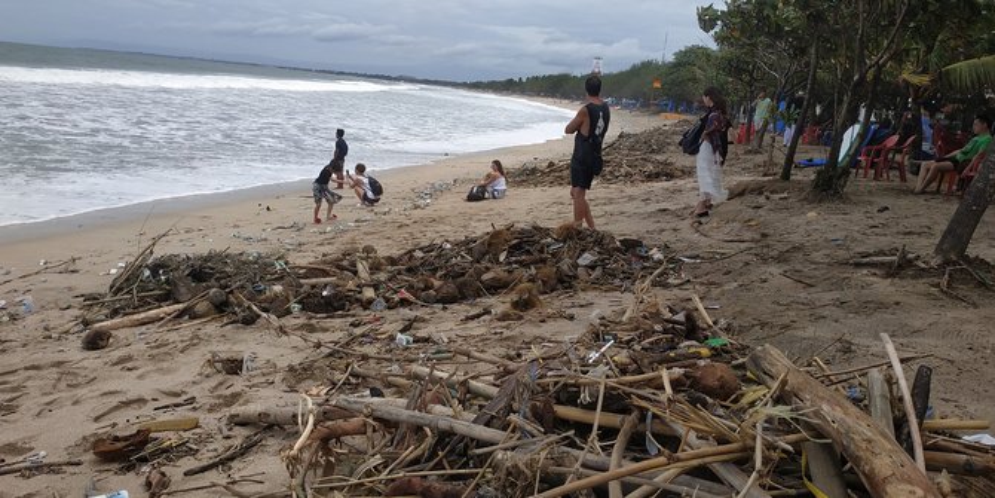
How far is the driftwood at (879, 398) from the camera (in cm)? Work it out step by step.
Opposite edges: (878, 368), (888, 434)
Actual span ≈ 22.0 cm
Span in the image = √((888 - 878)² + (434 - 368)²) = 67 px
Focal length ≈ 690 px
Distance = focal length · actual span / span in the image = 690 · 22.0 / 67 = 226.6 cm
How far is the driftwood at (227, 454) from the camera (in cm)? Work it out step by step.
Opposite edges: (183, 475), (267, 429)
Actual span ≈ 43.5 cm
Span in the image = √((267 - 183)² + (475 - 429)²) = 96 px
Distance = focal length · actual span / span in the image = 690 · 43.5 / 96 = 312.7 cm
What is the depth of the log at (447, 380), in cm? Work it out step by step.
Opposite edges: (407, 366), (497, 394)
Actual span ≈ 38.3 cm
Span in the image = √((497 - 407)² + (394 - 366)²) = 94 px
Distance = focal length · actual span / span in the image = 690 · 38.3 / 94 = 281.1 cm
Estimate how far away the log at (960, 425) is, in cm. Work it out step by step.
Opposite edges: (923, 424), (990, 425)
Actual span ≈ 22.5 cm
Span in the image = √((990 - 923)² + (425 - 424)²) = 67 px
Distance = focal length · actual span / span in the image = 690 · 22.5 / 67 = 231.7 cm
